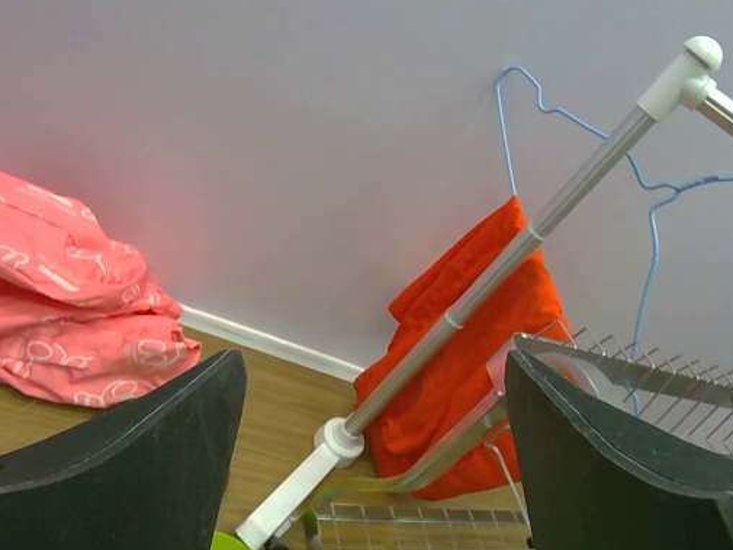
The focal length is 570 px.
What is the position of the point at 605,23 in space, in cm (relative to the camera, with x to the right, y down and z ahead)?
(24.2, -25.3, 56.5)

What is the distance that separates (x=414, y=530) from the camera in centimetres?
67.5

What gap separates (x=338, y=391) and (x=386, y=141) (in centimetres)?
35.0

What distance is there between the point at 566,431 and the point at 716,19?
636mm

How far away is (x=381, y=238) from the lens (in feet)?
2.353

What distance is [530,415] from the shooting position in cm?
12.2

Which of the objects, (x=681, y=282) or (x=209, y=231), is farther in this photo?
(x=681, y=282)

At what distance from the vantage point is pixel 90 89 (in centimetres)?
59.6

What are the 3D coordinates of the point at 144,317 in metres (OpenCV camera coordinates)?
(-0.246, 0.047, 0.643)

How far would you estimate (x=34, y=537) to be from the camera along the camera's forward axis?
0.066 metres

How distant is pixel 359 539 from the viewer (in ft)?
2.070

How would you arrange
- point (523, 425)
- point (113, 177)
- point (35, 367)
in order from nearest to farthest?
point (523, 425)
point (35, 367)
point (113, 177)

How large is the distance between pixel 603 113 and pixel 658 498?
2.096 feet

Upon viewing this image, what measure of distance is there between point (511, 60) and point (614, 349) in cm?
49.2

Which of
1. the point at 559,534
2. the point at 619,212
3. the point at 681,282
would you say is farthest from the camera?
the point at 681,282

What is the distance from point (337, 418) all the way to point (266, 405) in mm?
90

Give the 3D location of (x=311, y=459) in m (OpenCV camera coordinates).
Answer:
(-0.064, 0.214, 0.658)

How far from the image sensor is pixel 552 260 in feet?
2.459

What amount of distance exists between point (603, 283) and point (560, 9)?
1.244 feet

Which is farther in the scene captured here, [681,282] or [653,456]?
[681,282]

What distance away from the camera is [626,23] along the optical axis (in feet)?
1.854

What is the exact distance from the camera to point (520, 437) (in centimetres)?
13.4
